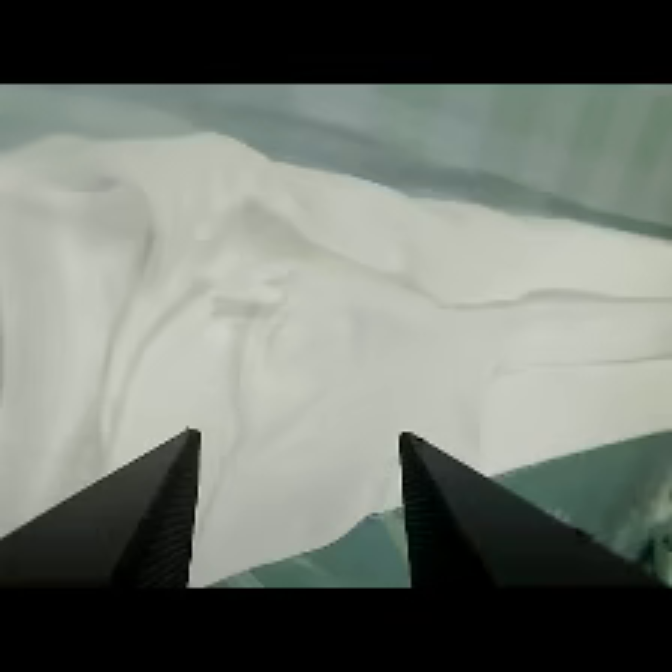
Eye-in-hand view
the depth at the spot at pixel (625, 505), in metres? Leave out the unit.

0.709

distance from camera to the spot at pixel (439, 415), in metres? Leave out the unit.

0.412

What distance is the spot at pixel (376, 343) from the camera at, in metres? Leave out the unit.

0.343

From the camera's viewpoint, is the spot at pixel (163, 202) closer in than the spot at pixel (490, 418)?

yes

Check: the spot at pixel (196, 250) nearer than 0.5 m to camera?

yes

